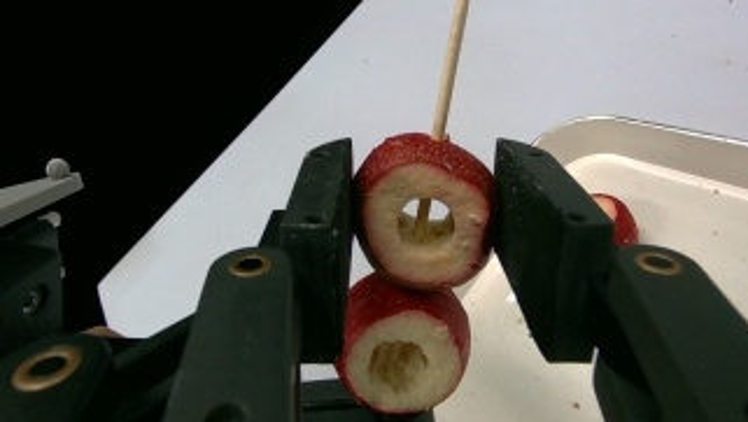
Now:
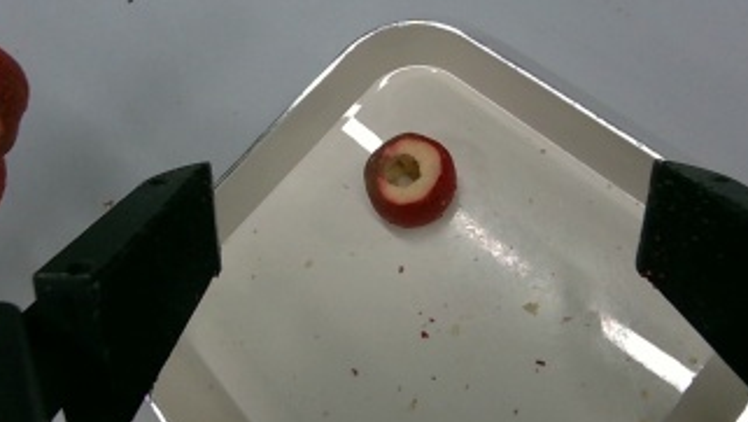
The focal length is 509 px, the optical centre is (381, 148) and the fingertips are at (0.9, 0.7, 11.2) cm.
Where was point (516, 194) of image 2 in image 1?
[699, 230]
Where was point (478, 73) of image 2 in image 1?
[637, 145]
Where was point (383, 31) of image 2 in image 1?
[549, 133]
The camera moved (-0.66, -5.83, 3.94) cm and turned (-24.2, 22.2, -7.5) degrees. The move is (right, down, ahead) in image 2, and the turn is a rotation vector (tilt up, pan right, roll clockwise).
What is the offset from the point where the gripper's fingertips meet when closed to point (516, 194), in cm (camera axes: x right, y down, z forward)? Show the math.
Match in image 1: (699, 230)
Lens distortion: small
Corrected for the turn = (699, 230) rotated by (24.2, -22.2, 7.5) degrees = (471, 37)
Parallax in y = 37 - 194 = -157 px
Pixels from centre = 37 - 148 = -111 px
Depth = (focal length × move down - pixels from centre × move ahead) / parallax = (509 × (-5.83) - (-111) × 3.94) / (-157) = (-2967.47 - (-437.34)) / (-157) = -2530.13 / (-157) = 16.1 cm
Right of the camera = (x - centre x) × depth / focal length = (516 - 381) × 16.1 / 509 = 4.3 cm
Down from the camera = (y - centre y) × depth / focal length = (194 - 148) × 16.1 / 509 = 1.5 cm
From the fingertips = (right, down, depth) - fingertips = (4.3, 1.5, 16.1) - (0.9, 0.7, 11.2) = (3.4, 0.8, 4.9) cm
Between the fingers? no
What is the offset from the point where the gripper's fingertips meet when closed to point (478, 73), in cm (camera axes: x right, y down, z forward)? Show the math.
Match in image 1: (637, 145)
Lens distortion: small
Corrected for the turn = (637, 145) rotated by (24.2, -22.2, 7.5) degrees = (442, -52)
Parallax in y = -52 - 73 = -125 px
Pixels from centre = -52 - 148 = -200 px
Depth = (focal length × move down - pixels from centre × move ahead) / parallax = (509 × (-5.83) - (-200) × 3.94) / (-125) = (-2967.47 - (-788)) / (-125) = -2179.47 / (-125) = 17.4 cm
Right of the camera = (x - centre x) × depth / focal length = (478 - 381) × 17.4 / 509 = 3.3 cm
Down from the camera = (y - centre y) × depth / focal length = (73 - 148) × 17.4 / 509 = -2.6 cm
From the fingertips = (right, down, depth) - fingertips = (3.3, -2.6, 17.4) - (0.9, 0.7, 11.2) = (2.4, -3.3, 6.2) cm
Between the fingers? no
